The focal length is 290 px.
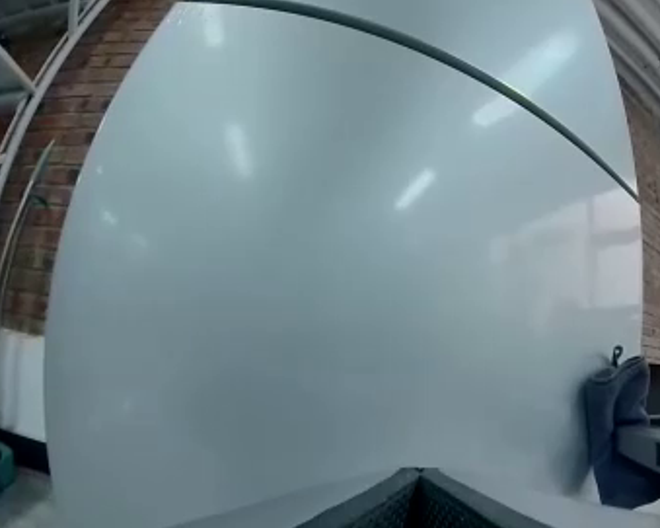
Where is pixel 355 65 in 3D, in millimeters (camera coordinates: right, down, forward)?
(11, -137, 193)

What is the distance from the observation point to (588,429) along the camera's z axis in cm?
16.9

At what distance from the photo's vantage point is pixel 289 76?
0.18 meters

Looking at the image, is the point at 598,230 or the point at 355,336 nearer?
the point at 355,336

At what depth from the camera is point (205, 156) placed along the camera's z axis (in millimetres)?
168

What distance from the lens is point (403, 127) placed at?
0.618ft

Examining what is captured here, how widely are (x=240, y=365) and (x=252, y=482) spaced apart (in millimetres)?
65

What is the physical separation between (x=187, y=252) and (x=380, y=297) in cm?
10.6

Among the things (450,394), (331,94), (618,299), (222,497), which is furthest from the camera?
(618,299)

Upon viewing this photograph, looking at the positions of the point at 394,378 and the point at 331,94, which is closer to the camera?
the point at 394,378

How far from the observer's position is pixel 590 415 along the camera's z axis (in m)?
0.17

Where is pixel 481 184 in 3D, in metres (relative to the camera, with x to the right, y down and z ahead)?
(0.103, -0.061, 0.191)

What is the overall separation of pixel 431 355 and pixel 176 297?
145mm

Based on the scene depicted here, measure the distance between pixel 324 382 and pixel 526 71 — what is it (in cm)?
32.5

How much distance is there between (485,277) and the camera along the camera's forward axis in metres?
0.18

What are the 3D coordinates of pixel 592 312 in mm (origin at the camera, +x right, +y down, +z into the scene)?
(232, 35, 195)

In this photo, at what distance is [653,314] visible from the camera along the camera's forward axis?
97.3 cm

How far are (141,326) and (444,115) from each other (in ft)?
0.75

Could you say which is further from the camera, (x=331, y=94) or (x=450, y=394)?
(x=331, y=94)

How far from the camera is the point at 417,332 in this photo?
165 millimetres

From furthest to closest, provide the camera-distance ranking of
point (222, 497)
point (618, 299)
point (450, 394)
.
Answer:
point (618, 299) → point (450, 394) → point (222, 497)

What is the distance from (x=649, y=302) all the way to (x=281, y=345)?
1881 millimetres

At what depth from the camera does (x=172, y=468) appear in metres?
0.13
